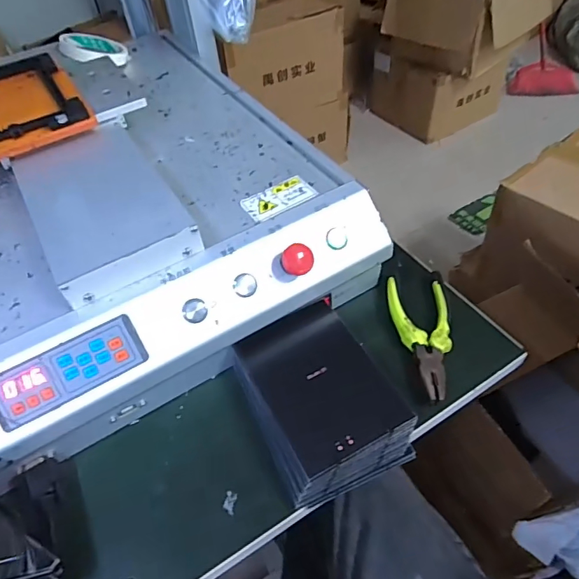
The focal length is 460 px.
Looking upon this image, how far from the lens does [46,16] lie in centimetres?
181.8

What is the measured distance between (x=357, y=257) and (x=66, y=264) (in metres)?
0.258

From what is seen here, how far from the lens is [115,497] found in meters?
0.457

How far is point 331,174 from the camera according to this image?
0.472 meters

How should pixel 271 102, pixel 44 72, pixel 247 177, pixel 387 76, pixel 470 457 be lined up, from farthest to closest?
pixel 387 76
pixel 271 102
pixel 470 457
pixel 44 72
pixel 247 177

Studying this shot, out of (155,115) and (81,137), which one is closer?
(81,137)

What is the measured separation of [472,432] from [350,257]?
378 mm

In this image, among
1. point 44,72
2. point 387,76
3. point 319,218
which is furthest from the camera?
point 387,76

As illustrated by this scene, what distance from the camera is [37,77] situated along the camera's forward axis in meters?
0.558

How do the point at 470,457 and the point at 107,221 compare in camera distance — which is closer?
the point at 107,221

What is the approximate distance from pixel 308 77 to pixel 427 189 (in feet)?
2.528

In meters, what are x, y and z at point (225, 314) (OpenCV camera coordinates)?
(-0.056, 0.022, 0.407)

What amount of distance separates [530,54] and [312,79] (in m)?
1.266

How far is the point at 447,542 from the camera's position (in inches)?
20.14

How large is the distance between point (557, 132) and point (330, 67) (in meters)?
0.926

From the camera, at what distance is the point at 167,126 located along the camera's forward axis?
0.561m

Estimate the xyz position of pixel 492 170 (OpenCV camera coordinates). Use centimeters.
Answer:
(83.6, -48.8, 190.2)

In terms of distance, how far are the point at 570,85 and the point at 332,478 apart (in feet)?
7.988

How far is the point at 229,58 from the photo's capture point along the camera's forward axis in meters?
1.426

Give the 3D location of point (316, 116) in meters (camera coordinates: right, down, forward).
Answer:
(0.101, -0.646, 1.723)

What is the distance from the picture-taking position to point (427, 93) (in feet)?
6.171

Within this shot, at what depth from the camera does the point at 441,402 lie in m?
0.416

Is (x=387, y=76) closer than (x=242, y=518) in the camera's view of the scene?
No
